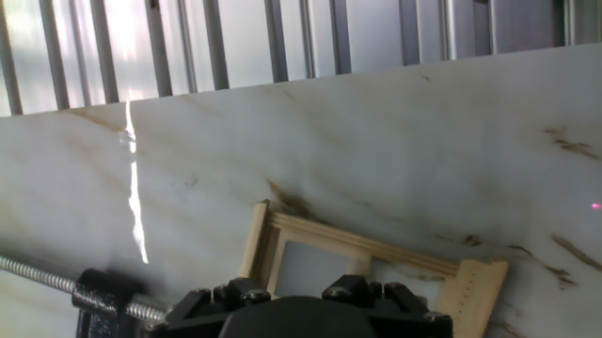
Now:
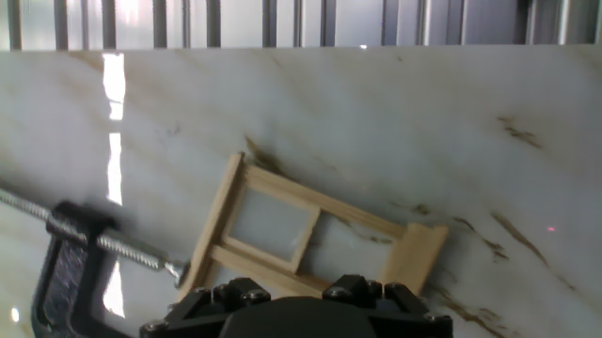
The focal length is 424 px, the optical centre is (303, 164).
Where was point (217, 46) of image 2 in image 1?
[226, 87]
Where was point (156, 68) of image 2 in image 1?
[164, 118]
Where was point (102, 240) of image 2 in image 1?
[131, 309]
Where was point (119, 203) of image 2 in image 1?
[146, 266]
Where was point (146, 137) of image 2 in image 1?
[163, 192]
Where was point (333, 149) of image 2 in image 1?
[364, 184]
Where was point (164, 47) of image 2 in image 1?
[169, 95]
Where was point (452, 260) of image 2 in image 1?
[513, 291]
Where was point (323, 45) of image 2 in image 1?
[338, 73]
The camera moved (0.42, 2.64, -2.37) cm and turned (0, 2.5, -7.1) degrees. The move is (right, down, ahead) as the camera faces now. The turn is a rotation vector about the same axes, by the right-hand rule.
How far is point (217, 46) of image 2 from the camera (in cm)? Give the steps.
Match in image 1: (226, 87)
Lens distortion: small
Without the rotation = (226, 87) rotated by (0, -2.5, 7.1) degrees = (217, 76)
Shift in y = 76 − 46 = 30 px
Pixels from centre = 76 − 164 = -88 px
Depth = (focal length × move down − pixels from centre × move ahead) / shift = (424 × 2.64 − (-88) × (-2.37)) / 30 = (1119.36 − 208.56) / 30 = 910.8 / 30 = 30.4 cm
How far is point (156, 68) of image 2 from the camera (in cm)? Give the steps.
Match in image 1: (164, 118)
Lens distortion: small
Without the rotation = (164, 118) rotated by (0, -2.5, 7.1) degrees = (150, 99)
Shift in y = 99 − 68 = 31 px
Pixels from centre = 99 − 164 = -65 px
Depth = (focal length × move down − pixels from centre × move ahead) / shift = (424 × 2.64 − (-65) × (-2.37)) / 31 = (1119.36 − 154.05) / 31 = 965.31 / 31 = 31.1 cm
